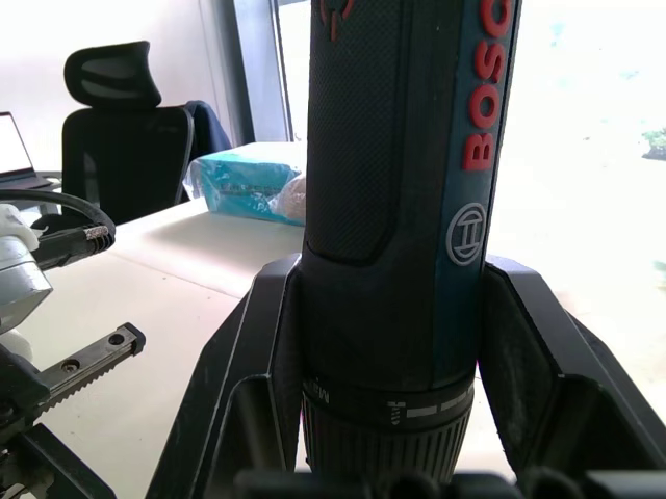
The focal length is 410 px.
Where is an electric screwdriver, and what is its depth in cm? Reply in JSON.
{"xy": [410, 75], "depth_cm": 6.0}
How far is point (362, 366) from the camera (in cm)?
7.5
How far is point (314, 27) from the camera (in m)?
0.069
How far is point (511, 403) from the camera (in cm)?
6.7
